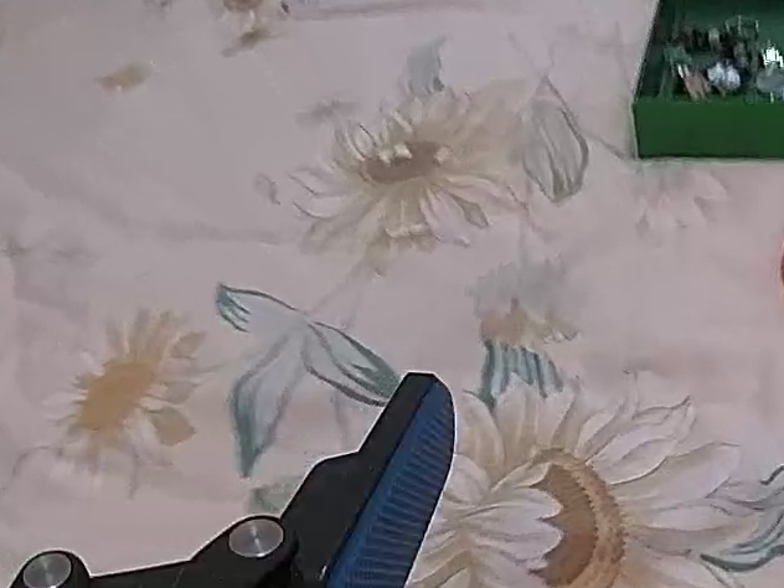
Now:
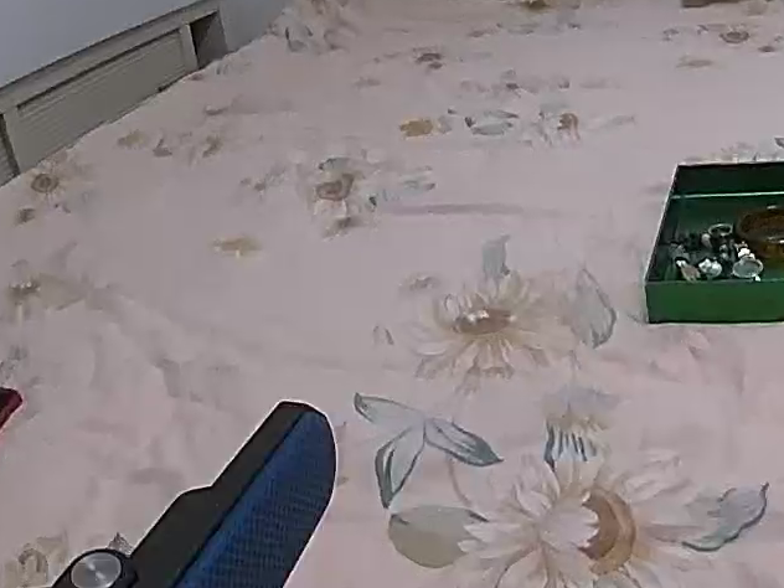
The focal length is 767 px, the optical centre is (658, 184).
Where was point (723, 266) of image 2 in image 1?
[742, 76]
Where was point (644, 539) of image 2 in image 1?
[638, 551]
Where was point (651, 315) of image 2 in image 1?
[641, 148]
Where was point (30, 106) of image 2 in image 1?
out of view
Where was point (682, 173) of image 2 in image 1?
out of view
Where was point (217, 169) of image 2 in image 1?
out of view
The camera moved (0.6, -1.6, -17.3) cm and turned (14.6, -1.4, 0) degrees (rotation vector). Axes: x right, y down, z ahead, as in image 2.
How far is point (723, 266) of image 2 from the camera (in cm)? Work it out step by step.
Same point in image 1: (742, 76)
Lens distortion: small
Corrected for the turn = (742, 76) rotated by (-14.6, 1.4, 0) degrees = (761, 273)
Parallax in x = 761 − 723 = 38 px
Pixels from centre = 761 − 658 = 103 px
Depth = (focal length × move right − pixels from centre × move ahead) / parallax = (767 × 0.6 − 103 × (-17.3)) / 38 = (460.2 − (-1781.9)) / 38 = 2242.1 / 38 = 59.0 cm
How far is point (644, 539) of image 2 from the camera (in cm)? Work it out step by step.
Same point in image 1: (638, 551)
Lens distortion: too large to triangulate
Depth by eye ≈ 35.5 cm
